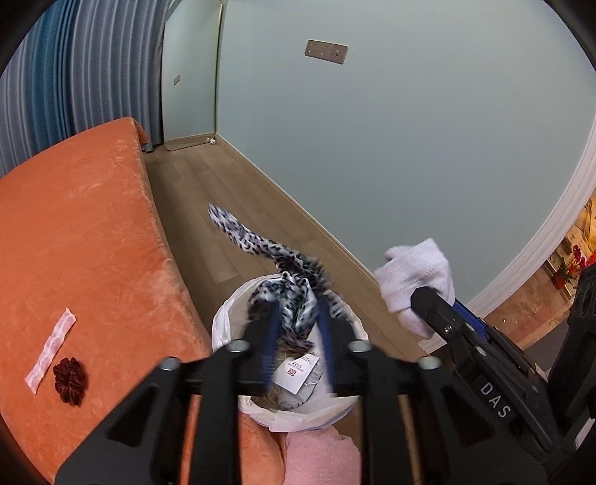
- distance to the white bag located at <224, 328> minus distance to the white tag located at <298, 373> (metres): -0.139
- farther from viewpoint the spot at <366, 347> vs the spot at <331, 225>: spot at <331, 225>
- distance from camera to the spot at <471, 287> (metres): 0.686
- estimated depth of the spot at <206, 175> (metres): 1.476
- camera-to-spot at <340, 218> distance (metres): 1.109
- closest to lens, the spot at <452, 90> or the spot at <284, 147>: spot at <452, 90>
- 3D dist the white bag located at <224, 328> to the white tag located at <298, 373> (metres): 0.239
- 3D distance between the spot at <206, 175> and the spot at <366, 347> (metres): 1.629
